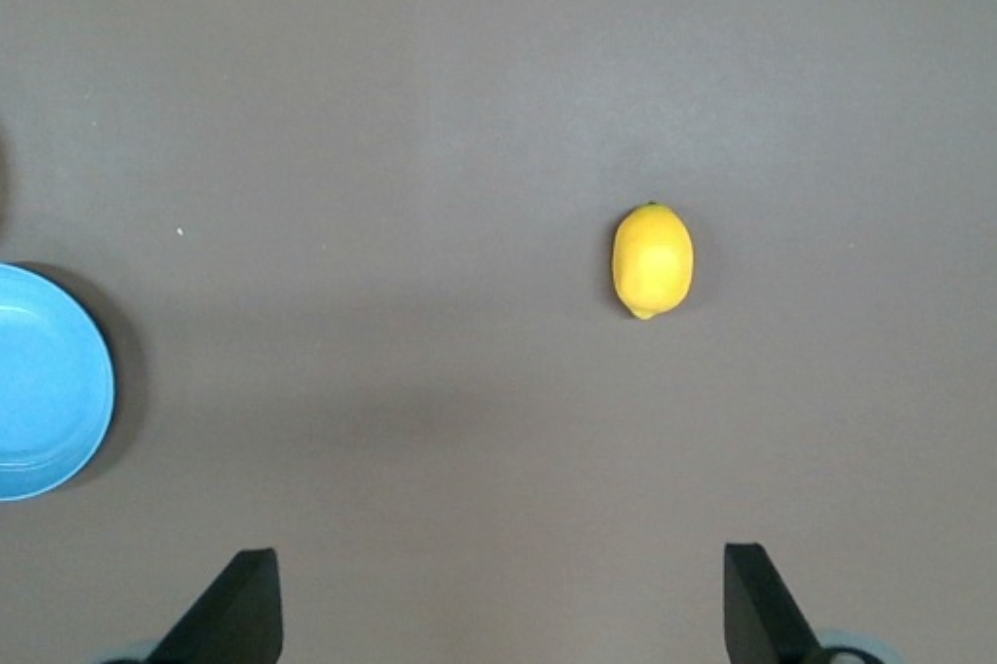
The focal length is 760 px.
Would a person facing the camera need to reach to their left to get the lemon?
yes
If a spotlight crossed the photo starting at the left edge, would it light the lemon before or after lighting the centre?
after
